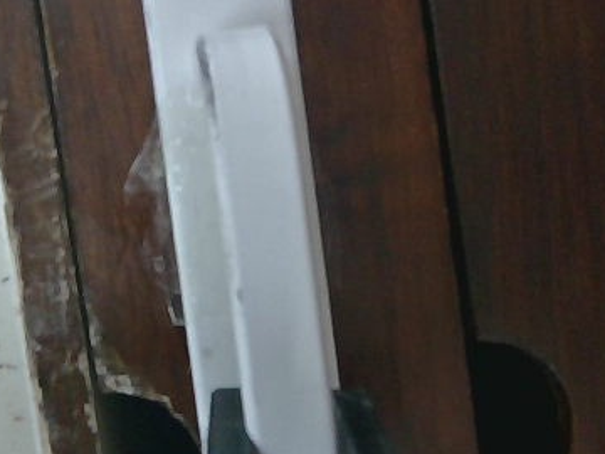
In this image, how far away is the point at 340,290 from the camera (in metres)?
0.167

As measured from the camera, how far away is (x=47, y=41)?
156 millimetres

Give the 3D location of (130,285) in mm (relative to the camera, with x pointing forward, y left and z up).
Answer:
(160, 36, -12)

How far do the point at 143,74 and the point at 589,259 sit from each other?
0.103 meters

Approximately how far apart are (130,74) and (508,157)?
8.2 cm

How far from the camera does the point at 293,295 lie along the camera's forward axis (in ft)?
0.427

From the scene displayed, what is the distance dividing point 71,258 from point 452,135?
3.31 inches

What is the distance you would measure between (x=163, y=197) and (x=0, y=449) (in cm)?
6.5

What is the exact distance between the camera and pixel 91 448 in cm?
16.0

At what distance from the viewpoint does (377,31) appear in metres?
0.167

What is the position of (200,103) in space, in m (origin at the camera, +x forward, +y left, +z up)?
(0.155, 0.020, 0.024)

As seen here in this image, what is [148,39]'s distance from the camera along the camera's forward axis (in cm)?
15.7

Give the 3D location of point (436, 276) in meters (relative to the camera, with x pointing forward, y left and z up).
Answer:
(0.170, -0.028, -0.011)

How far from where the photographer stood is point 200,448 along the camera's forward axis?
16.3 centimetres

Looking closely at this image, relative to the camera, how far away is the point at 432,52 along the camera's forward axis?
169mm

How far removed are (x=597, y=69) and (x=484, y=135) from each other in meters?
0.028

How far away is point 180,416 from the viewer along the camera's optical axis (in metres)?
0.163
